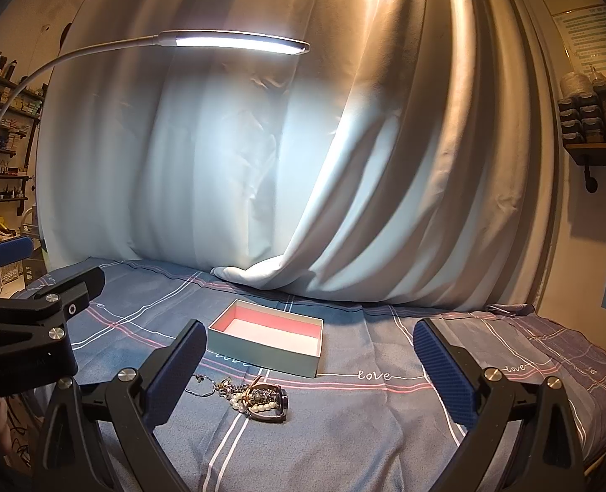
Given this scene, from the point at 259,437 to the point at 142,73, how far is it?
0.87 metres

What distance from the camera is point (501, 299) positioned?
2.526ft

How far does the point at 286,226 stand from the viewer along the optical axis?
671mm

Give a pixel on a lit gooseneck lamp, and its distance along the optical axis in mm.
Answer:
[242,44], 273 mm

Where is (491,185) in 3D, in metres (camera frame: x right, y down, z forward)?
(0.577, -0.187, 0.619)

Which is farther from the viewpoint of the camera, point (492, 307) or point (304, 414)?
point (492, 307)

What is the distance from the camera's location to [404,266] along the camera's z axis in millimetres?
667

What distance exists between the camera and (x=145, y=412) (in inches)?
2.23

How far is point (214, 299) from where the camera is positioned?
639 millimetres

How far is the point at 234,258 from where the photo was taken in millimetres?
773

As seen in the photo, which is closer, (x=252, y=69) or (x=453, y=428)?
(x=453, y=428)

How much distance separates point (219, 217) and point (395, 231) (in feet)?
1.57

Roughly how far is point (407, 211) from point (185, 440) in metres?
0.64

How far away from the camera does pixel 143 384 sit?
63 millimetres

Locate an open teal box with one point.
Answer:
[269,341]

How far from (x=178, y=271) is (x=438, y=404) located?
796 mm

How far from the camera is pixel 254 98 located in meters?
0.60

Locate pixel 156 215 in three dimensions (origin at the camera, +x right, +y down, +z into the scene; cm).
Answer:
(-45.4, -9.5, 70.0)
